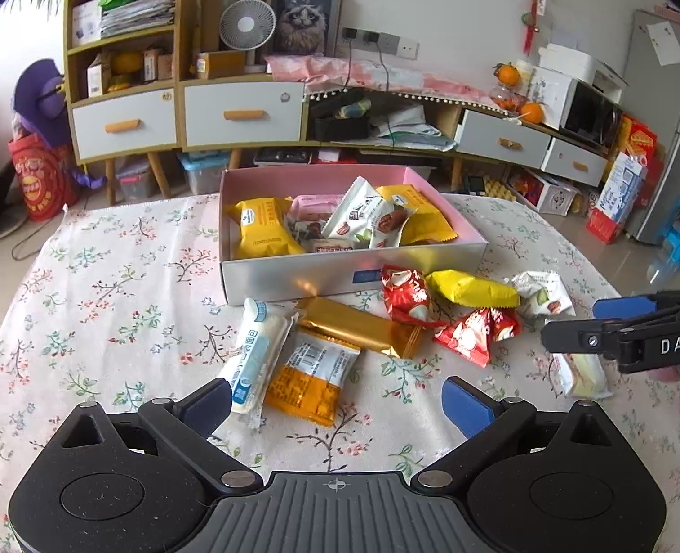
Input: How far apart are the surface at [387, 123] and the surface at [54, 272] in real space, point to point?
Output: 1.061 meters
Input: I need to know: is the surface at [447, 188] over 0.9 meters from the camera?
Output: yes
Input: What is the direct line distance between the surface at [511, 72] and the surface at [69, 163]?
Output: 1.810 meters
Input: When you look at this picture and think about how far things are from the camera, which would you say is nearer, the surface at [69, 163] or the surface at [477, 263]?
Output: the surface at [477, 263]
Input: Distance of the surface at [511, 72] from the lens?
Output: 1.122 meters
Input: Are the camera and the surface at [538, 154] separated by more than 2 meters?
Output: no
Input: farther from camera: the surface at [54, 272] or the surface at [387, 123]?
Output: the surface at [387, 123]
Input: I need the actual distance from the surface at [447, 188] to the surface at [477, 263], not the on-screen one.
Output: 1.100 meters
